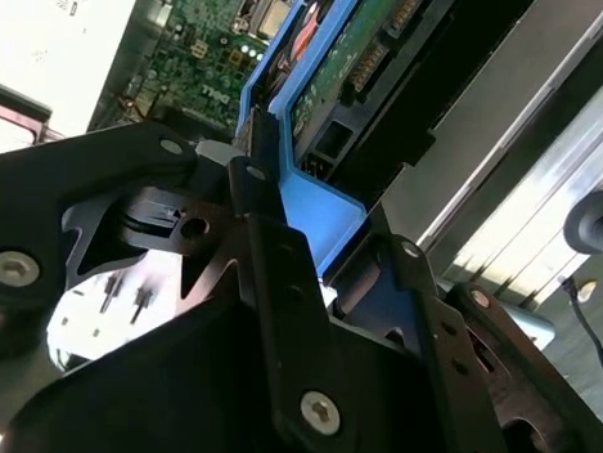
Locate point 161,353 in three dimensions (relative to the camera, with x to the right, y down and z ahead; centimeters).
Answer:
(-1.9, 1.7, 6.9)

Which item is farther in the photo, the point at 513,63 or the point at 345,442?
the point at 513,63

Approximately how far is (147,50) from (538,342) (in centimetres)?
54.1

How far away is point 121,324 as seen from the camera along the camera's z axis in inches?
24.10

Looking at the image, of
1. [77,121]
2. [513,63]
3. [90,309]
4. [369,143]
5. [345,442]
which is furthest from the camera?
[90,309]

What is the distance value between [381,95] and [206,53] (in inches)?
13.22

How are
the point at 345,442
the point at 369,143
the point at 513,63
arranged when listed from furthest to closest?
1. the point at 513,63
2. the point at 369,143
3. the point at 345,442

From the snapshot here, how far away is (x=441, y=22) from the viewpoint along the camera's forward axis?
0.383ft

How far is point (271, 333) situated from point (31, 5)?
0.921 ft

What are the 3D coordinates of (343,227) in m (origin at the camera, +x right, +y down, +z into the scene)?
(0.011, 0.000, 0.134)

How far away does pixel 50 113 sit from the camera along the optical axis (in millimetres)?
303

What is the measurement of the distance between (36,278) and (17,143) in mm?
279

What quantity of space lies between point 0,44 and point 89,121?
0.07 m

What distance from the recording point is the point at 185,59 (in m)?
0.43

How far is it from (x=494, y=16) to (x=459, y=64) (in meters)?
0.01

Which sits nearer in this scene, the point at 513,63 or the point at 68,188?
the point at 68,188

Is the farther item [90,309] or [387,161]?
[90,309]

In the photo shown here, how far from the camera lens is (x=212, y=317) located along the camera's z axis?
0.08 m

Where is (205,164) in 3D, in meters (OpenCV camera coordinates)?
(-0.022, -0.014, 0.114)

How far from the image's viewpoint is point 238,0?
40.4 cm

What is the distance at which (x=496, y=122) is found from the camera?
34.1 cm

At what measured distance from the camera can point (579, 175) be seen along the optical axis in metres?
0.53

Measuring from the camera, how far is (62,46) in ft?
0.92
